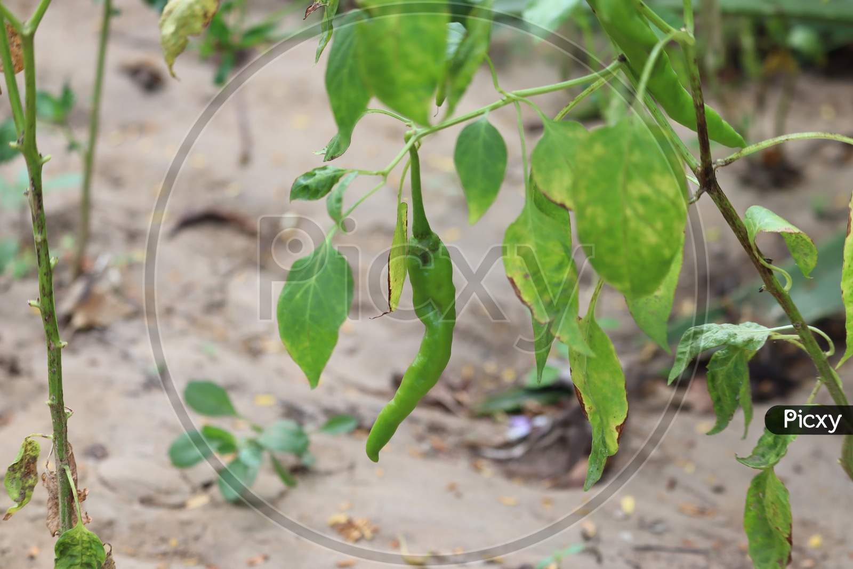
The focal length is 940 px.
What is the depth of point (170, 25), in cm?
29.5
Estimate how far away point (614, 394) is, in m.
0.321
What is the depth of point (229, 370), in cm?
66.6
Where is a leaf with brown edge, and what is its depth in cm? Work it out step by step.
Pixel: (600, 393)
Endpoints: (596, 293), (600, 477)
Size in the image = √((600 − 596)² + (477 − 293)²) = 184 px
Physical size ≈ 6.3 cm
Distance from the camera = focal length × physical size / size in the image = 940 × 6.3 / 184 = 32.2 cm
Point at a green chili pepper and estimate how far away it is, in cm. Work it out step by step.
Pixel: (428, 312)
Endpoints: (377, 461), (413, 146)
Size in the image = √((413 − 377)² + (461 − 146)²) = 317 px
Physical size ≈ 11.1 cm
Distance from the camera = focal length × physical size / size in the image = 940 × 11.1 / 317 = 32.9 cm
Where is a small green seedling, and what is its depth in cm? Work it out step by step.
Pixel: (246, 445)
Endpoints: (177, 436), (355, 427)
Size in the image = √((355 − 177)² + (436 − 427)²) = 178 px
Physical size ≈ 9.6 cm
Distance from the camera = focal length × physical size / size in the image = 940 × 9.6 / 178 = 50.7 cm
